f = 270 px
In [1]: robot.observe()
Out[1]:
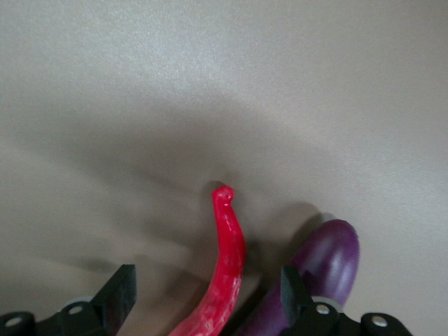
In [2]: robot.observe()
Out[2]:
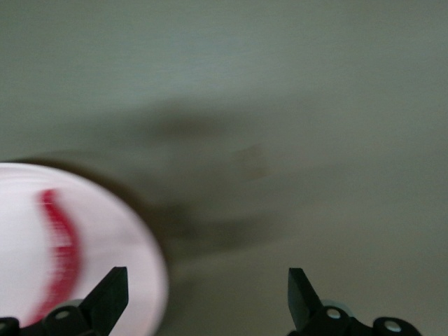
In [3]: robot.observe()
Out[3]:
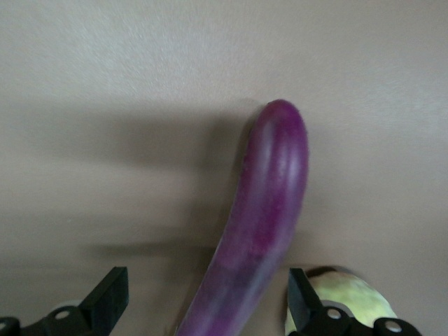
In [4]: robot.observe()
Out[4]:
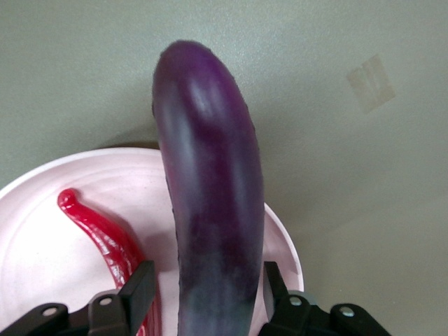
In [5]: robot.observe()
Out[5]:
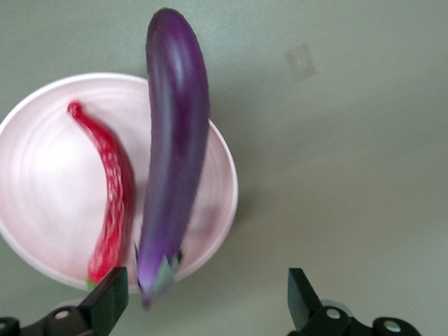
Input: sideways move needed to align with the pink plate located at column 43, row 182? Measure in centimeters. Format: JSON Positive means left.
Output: {"left_cm": 15.0}
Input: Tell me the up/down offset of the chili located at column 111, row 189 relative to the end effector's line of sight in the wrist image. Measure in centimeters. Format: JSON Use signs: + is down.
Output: {"down_cm": -4.0}
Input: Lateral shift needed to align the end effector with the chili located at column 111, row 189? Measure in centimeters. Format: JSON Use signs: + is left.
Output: {"left_cm": 8.8}
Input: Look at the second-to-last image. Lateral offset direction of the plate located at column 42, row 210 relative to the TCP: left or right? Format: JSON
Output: {"value": "left"}
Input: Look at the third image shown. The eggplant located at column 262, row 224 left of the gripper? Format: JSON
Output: {"value": false}
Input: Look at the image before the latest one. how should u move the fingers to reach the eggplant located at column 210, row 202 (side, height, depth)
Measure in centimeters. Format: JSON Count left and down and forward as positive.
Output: {"left_cm": -0.5, "down_cm": -5.7, "forward_cm": -6.2}
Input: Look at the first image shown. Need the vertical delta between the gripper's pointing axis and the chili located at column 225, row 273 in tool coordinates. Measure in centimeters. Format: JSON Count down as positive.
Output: {"down_cm": -0.3}
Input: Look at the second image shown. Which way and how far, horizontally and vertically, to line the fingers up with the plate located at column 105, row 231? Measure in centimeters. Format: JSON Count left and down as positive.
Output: {"left_cm": 8.8, "down_cm": -0.8}
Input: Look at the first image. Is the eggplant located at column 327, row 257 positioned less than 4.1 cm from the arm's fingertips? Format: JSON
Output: {"value": false}
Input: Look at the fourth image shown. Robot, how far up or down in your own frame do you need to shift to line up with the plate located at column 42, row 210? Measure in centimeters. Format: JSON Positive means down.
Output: {"down_cm": -3.9}
